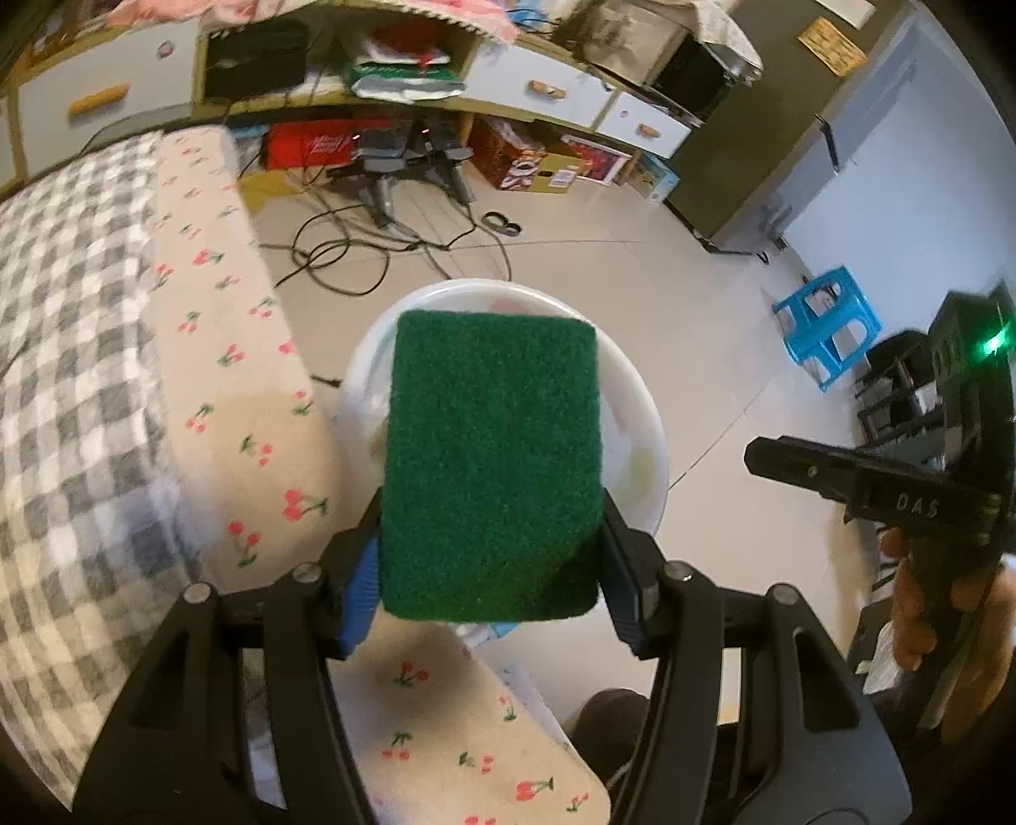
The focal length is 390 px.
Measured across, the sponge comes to 5.5 cm.
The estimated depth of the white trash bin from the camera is 23.5 cm.
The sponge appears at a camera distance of 9.6 cm.
